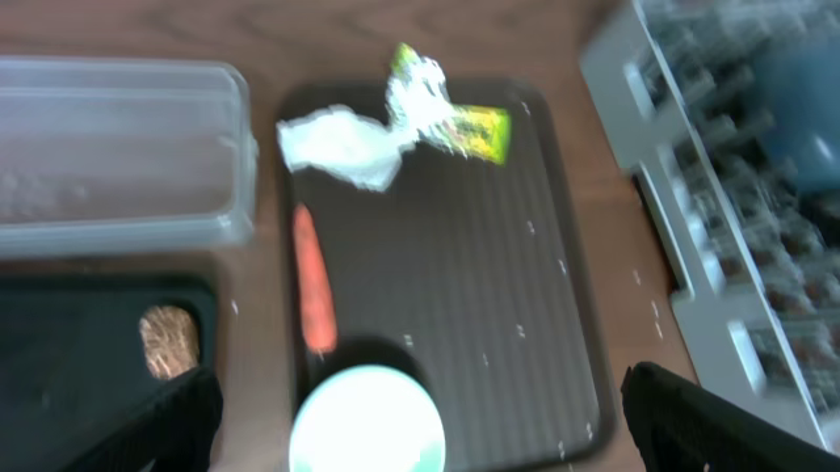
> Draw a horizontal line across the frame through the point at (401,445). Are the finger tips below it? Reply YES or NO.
NO.
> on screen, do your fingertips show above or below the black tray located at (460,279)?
Below.
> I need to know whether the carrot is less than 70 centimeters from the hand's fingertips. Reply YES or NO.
YES.
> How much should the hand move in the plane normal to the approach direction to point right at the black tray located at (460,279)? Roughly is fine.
4 centimeters right, 15 centimeters down.
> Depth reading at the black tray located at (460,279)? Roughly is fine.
Roughly 42 centimeters.
